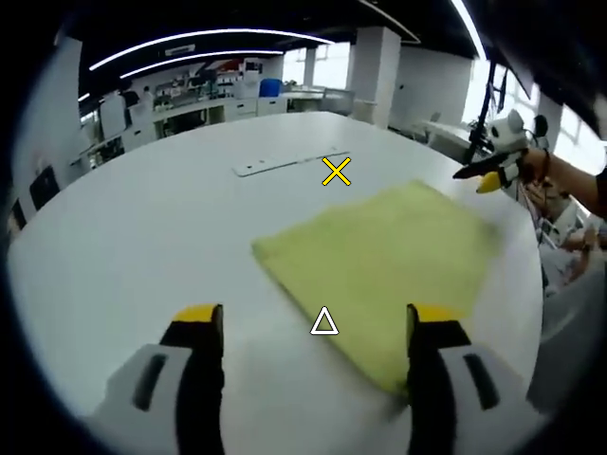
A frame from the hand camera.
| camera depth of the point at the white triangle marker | 15.7 centimetres |
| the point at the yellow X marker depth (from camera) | 39.6 centimetres |
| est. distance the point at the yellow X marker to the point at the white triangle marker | 30.8 centimetres |
